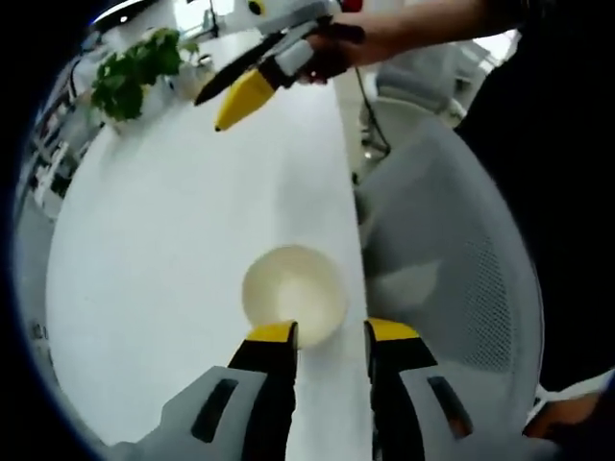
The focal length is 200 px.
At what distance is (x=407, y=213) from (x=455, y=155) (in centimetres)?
8.8

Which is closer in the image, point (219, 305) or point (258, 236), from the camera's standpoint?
point (219, 305)

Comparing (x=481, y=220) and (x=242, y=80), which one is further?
(x=481, y=220)

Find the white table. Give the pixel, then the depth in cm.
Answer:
(173,240), 24.7 cm

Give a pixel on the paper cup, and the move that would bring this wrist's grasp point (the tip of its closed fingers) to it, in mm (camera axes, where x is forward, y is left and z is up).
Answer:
(294,292), offset (4, 18, 13)

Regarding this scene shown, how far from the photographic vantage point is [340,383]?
0.193 meters

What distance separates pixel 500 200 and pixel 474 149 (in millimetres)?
62

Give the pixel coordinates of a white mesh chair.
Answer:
(452, 250)

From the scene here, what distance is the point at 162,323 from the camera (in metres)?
0.199

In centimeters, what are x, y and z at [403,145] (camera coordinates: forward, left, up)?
(22.0, -9.4, 10.8)

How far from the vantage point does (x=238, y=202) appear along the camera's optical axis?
0.905 feet

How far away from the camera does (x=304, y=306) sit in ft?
0.409

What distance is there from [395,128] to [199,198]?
3.230ft

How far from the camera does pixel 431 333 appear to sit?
0.610 ft

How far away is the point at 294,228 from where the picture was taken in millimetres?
265

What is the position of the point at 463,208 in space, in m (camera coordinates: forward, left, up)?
(0.160, -0.129, 0.024)

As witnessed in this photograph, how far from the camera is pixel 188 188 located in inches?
11.12

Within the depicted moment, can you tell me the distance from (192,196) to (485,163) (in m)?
0.396

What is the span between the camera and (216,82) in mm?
168
